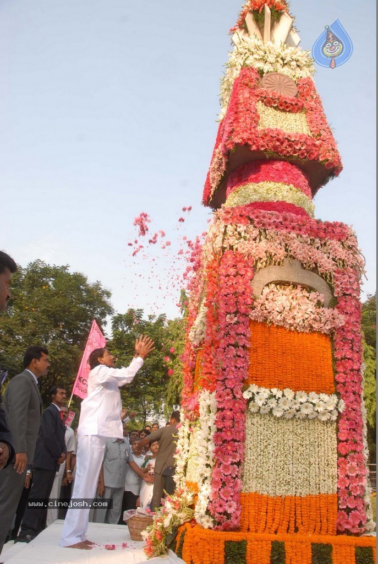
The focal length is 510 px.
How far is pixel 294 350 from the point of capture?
6.12m

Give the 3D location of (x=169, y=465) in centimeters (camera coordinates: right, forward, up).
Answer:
(-32, 809, -291)

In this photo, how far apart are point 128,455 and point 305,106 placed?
6427 millimetres

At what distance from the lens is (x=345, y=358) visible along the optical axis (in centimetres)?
630

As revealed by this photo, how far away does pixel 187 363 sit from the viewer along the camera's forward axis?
24.5 ft

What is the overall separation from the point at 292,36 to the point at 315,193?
107 inches

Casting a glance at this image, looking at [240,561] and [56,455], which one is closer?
[240,561]

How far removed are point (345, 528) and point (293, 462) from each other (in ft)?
3.04

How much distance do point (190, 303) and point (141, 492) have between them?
136 inches

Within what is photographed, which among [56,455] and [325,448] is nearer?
[325,448]

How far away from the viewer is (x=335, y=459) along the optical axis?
597 cm

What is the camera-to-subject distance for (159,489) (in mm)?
8117

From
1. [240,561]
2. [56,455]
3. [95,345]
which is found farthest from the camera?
[95,345]

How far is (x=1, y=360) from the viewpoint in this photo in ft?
69.1

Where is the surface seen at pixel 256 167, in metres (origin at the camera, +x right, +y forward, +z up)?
(0.97, 7.34, 1.65)

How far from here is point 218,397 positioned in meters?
5.82

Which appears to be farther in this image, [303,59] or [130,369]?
[303,59]

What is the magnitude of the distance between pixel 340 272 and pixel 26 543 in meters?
5.35

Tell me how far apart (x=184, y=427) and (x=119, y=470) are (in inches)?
91.0

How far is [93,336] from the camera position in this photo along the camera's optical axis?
11953 millimetres

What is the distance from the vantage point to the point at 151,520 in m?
6.87

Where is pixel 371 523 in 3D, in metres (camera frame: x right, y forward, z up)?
(2.12, 5.91, -2.80)

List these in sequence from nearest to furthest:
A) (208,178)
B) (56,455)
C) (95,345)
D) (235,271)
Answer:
(235,271), (56,455), (208,178), (95,345)
